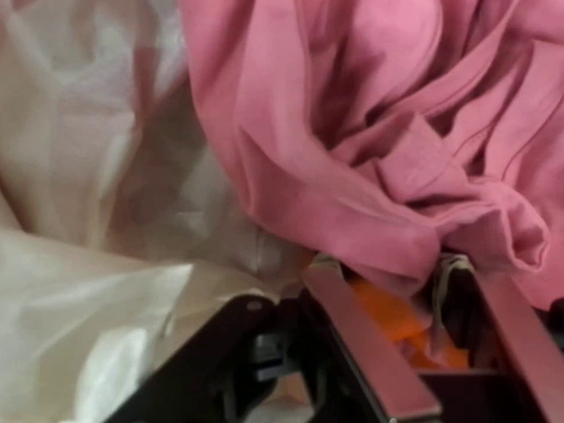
Input: Compute the depth difference, pixel (476,267) minus pixel (167,375). Use centimetres.
Output: ~5 centimeters
